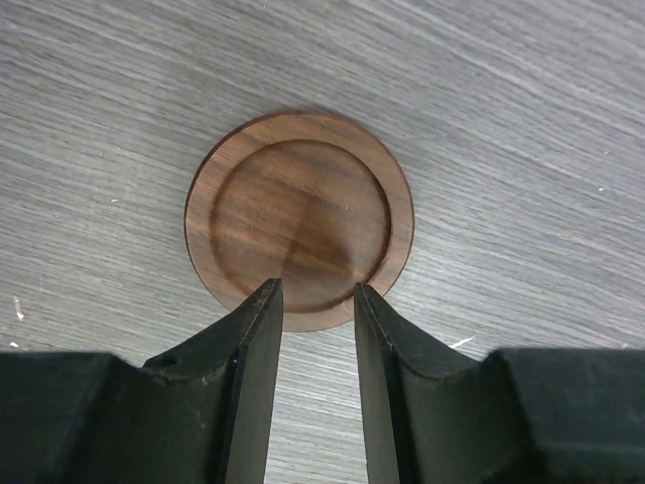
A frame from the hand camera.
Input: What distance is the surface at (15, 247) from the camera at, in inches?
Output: About 6.0 inches.
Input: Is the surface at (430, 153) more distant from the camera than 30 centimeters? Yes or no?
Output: No.
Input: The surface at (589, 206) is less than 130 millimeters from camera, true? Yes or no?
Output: No.
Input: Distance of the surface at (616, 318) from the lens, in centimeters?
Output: About 18.8 centimeters.
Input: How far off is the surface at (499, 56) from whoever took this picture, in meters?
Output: About 0.147 meters.
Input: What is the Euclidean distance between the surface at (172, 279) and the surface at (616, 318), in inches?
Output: About 8.1 inches.
